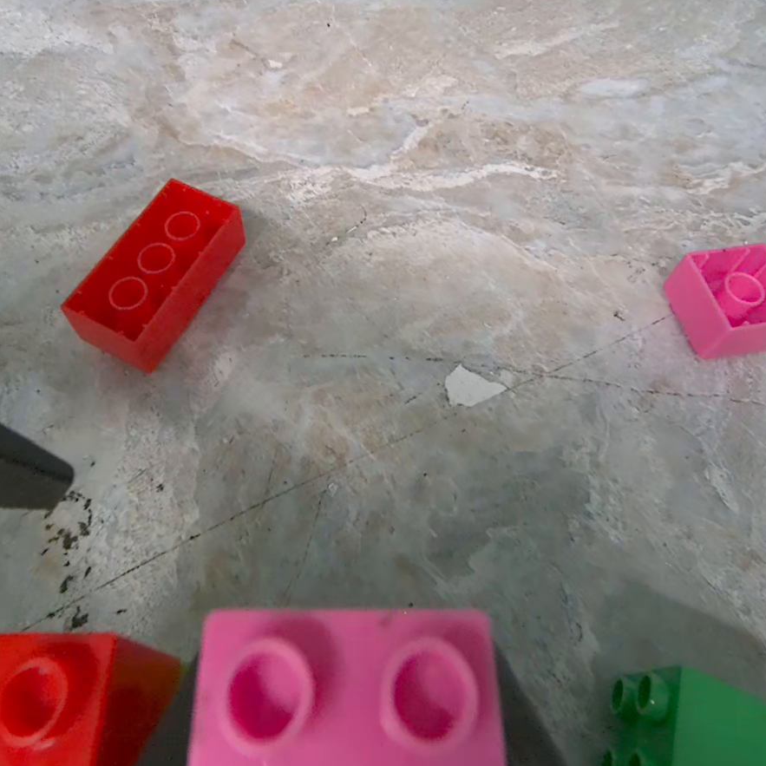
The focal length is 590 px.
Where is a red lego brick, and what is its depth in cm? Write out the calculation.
Position in the image: (130, 310)
Endpoints: (100, 348), (211, 196)
Apparent size = sqrt((211 - 100)^2 + (348 - 196)^2) = 188 px
True size: about 6.6 cm
Distance from the camera = focal length * true size / apparent size = 590 * 6.6 / 188 = 20.7 cm
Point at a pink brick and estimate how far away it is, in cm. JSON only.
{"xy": [731, 292], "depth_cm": 20.5}
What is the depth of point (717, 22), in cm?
32.7
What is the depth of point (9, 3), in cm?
31.0
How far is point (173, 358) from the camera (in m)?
0.203
